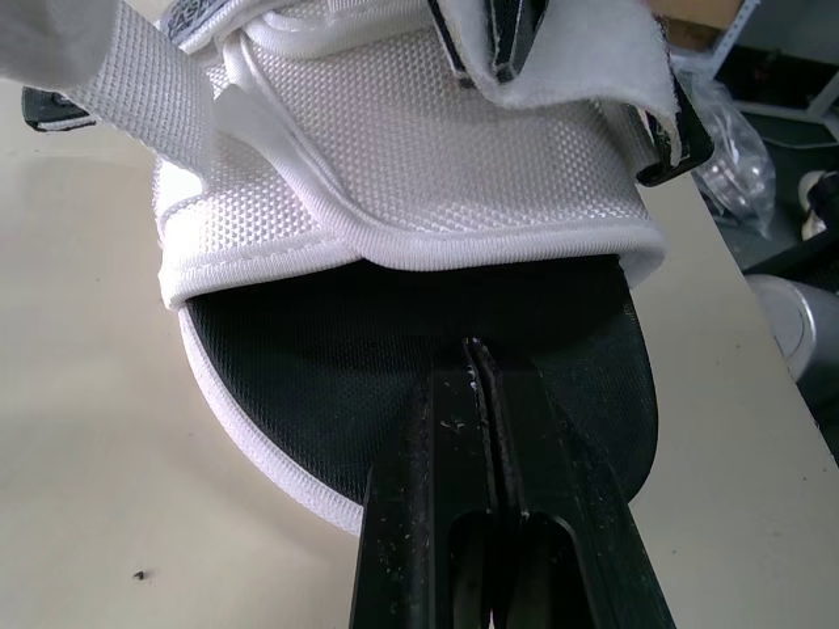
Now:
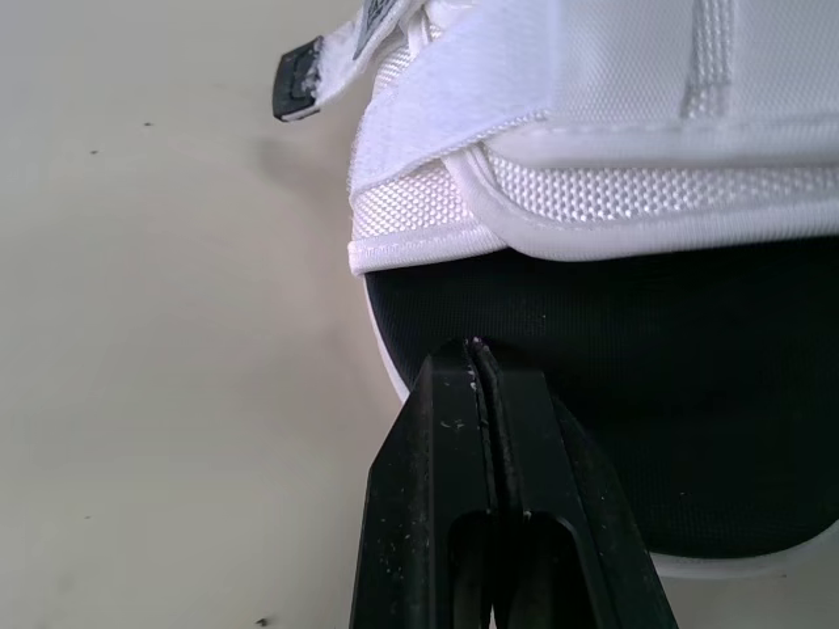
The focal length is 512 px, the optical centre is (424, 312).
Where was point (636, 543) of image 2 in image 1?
on the gripper
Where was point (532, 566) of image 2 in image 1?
on the gripper
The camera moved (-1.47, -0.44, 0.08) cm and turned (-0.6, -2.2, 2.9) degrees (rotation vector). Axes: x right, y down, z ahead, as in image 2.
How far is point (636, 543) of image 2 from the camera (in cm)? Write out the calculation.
In image 1: it moves with the camera, so can't triangulate
Estimated depth ~ 5.7 cm
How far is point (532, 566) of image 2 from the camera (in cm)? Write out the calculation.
In image 1: it moves with the camera, so can't triangulate
Estimated depth ~ 5.8 cm
